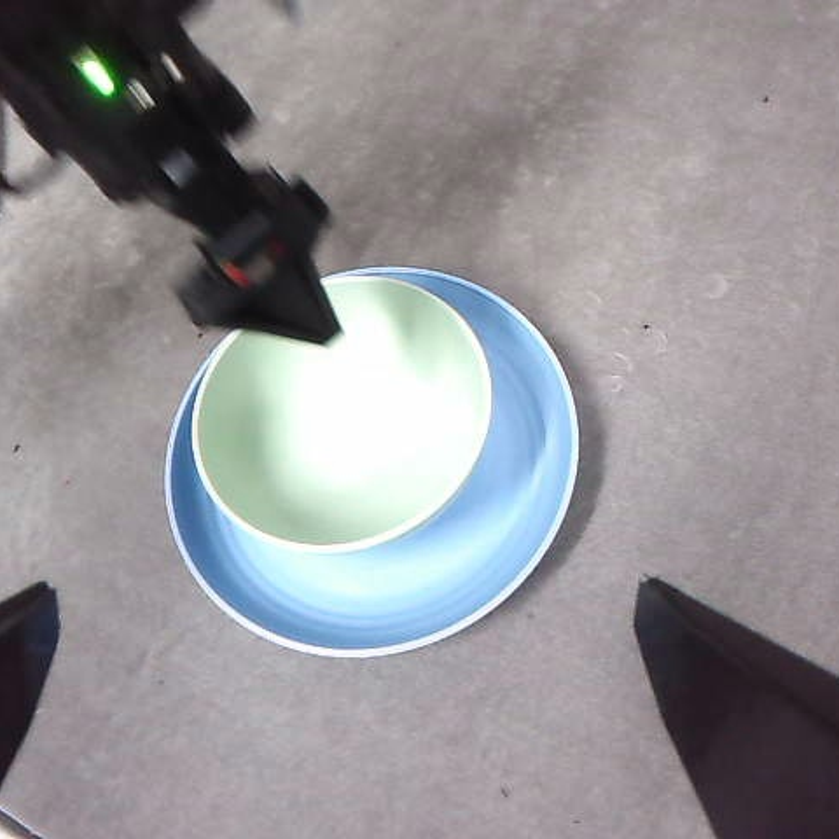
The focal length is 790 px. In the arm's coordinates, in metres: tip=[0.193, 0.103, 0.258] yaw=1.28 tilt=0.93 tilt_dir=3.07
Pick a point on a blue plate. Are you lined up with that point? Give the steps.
Blue plate: pixel (408, 593)
Going straight down, the gripper lands at: (509, 779)
Gap right in the picture ~ -0.036 m
Gap up in the picture ~ 0.075 m
Picture right, in the arm's axes = (cos(yaw), sin(yaw)) = (cos(1.28), sin(1.28)) = (0.287, 0.958)
Picture up, in the arm's axes = (-sin(yaw), cos(yaw)) = (-0.958, 0.287)
Move = gap right * picture right + gap up * picture up = -0.036 * (0.287, 0.958) + 0.075 * (-0.958, 0.287) = (-0.082, -0.013) m
Goal = tip + move = (0.193, 0.103) + (-0.082, -0.013) = (0.111, 0.090) m
Distance to move = sqrt((-0.082)**2 + (-0.013)**2) = 0.083 m
Lined up (within 0.02 m)? 0.083 >= 0.02, so no
